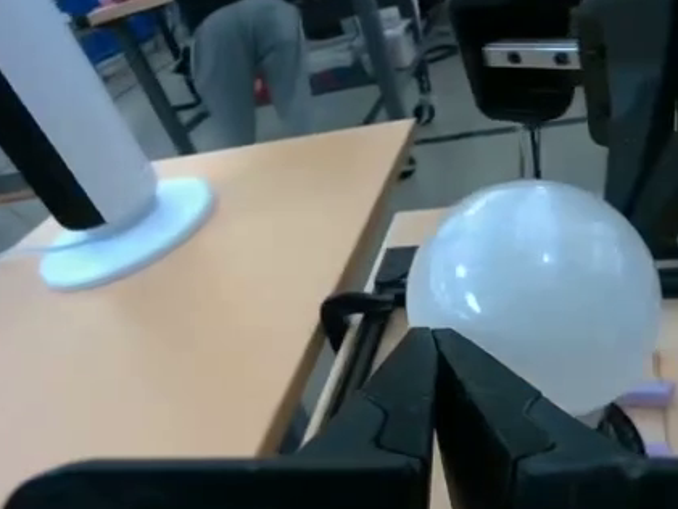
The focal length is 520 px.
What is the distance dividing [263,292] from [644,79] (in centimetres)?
53.8

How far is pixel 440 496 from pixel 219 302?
0.378 metres

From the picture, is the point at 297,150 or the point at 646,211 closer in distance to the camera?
the point at 646,211

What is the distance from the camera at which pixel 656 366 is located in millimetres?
389

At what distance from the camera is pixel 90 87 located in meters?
0.767

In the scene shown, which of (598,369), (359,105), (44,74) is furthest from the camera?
(359,105)

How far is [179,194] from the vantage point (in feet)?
3.003

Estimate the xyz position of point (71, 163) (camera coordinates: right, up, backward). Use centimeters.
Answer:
(-37.0, 12.7, -76.0)

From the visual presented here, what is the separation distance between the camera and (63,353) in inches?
26.63

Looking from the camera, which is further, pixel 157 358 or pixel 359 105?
pixel 359 105

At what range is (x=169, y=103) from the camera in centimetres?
262.5

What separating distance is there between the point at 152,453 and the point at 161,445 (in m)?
0.010

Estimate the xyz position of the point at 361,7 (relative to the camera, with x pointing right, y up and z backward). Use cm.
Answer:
(9.0, 95.0, -200.5)

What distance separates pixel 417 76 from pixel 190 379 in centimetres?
249.9

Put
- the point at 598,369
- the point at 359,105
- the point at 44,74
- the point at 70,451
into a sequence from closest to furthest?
the point at 598,369 → the point at 70,451 → the point at 44,74 → the point at 359,105

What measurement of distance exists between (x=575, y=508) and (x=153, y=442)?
51.8 centimetres

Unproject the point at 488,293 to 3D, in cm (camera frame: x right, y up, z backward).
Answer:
(3.4, -0.9, -11.6)

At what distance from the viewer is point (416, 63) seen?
7.982 ft

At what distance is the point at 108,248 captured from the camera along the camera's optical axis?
83.3cm

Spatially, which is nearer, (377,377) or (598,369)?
(377,377)

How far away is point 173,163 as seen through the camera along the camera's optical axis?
1.126 metres

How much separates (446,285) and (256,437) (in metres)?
0.387

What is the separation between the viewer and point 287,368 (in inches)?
20.45
